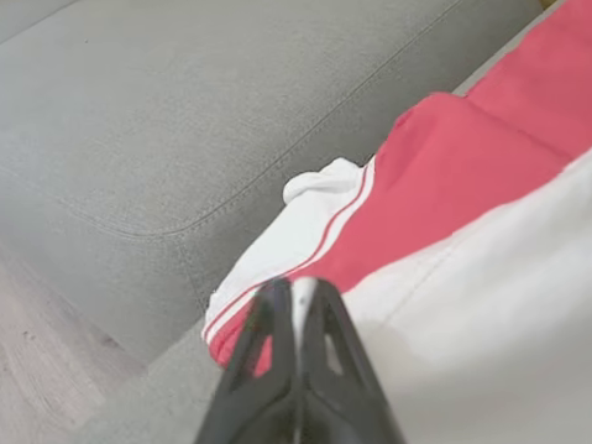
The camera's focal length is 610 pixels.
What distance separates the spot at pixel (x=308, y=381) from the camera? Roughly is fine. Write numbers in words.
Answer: Three inches
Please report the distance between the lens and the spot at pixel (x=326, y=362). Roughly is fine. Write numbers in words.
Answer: Three inches
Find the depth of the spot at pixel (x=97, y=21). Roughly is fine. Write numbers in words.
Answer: Forty inches
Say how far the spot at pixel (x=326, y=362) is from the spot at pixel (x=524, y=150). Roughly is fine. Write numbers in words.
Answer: Nine inches
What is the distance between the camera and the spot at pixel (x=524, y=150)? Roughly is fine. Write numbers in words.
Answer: Eleven inches
